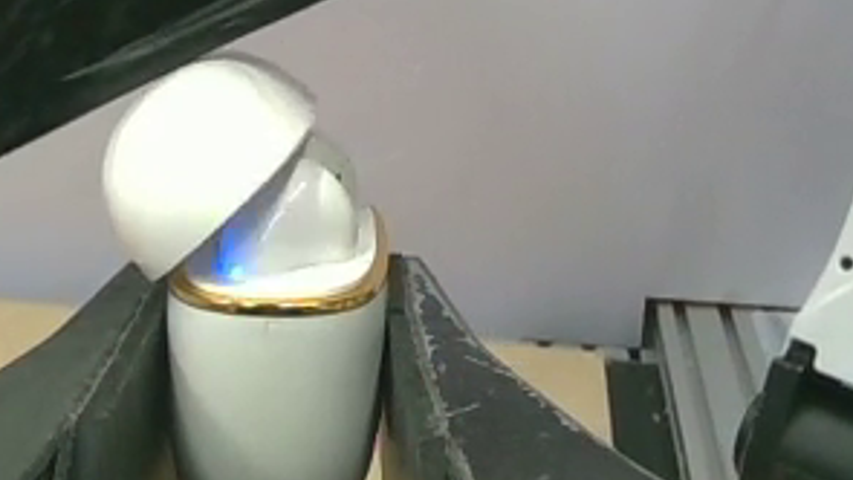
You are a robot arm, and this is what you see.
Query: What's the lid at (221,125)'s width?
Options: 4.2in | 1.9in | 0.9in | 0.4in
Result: 0.9in
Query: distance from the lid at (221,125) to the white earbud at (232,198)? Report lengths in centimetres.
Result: 0.8cm
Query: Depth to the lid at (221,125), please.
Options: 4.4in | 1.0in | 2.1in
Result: 4.4in
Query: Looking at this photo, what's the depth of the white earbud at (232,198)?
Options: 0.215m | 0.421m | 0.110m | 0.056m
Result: 0.110m
